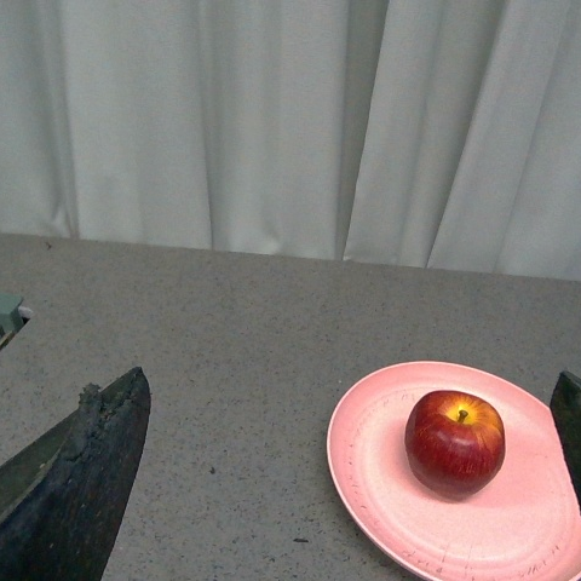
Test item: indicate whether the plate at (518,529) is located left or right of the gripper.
Right.
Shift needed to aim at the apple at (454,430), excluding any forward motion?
Right: 10.5 centimeters, down: 20.1 centimeters.
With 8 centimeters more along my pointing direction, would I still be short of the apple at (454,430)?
Yes.
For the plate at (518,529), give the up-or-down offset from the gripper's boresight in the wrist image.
Down: 27.4 centimeters.
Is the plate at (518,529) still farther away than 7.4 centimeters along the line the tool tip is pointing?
Yes.
